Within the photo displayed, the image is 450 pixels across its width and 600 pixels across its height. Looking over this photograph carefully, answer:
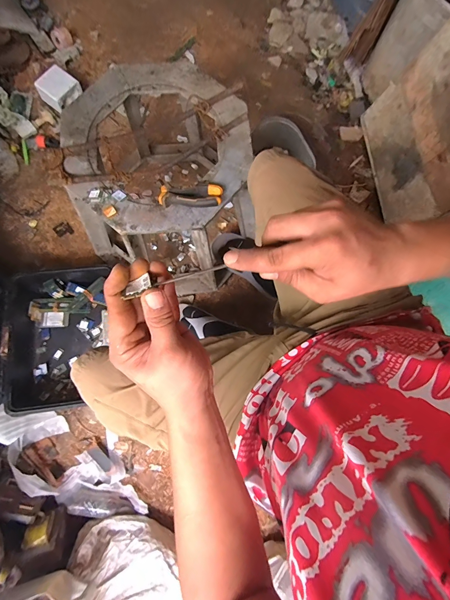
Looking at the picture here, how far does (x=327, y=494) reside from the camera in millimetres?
222

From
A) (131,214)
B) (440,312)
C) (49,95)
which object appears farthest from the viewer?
(49,95)

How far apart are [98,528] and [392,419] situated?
866mm

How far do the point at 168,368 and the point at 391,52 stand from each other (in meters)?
1.353

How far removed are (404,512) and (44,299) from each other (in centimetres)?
96.8

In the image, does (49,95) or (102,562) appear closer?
(102,562)

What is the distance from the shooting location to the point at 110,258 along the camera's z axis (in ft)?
3.067

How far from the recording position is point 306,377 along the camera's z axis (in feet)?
1.138

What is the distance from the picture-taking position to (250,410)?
16.43 inches

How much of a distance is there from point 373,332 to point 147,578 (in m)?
0.822

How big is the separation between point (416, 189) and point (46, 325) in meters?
1.117

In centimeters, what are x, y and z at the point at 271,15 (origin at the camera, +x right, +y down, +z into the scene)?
(18.4, -111.4, 119.0)

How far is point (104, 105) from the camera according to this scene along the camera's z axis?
25.94 inches

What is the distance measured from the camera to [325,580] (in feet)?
0.593

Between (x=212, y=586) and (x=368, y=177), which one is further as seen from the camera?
(x=368, y=177)

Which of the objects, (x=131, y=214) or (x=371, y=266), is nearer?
(x=371, y=266)

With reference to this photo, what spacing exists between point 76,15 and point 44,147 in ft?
1.975

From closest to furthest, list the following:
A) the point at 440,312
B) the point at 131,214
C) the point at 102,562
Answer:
the point at 131,214
the point at 102,562
the point at 440,312

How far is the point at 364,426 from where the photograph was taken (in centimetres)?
24.2

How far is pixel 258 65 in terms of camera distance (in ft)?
3.697

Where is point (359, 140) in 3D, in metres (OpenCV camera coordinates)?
(0.465, -0.551, 1.052)

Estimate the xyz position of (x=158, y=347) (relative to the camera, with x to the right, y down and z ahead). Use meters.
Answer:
(-0.053, 0.038, 0.239)

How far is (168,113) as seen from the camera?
1086 millimetres
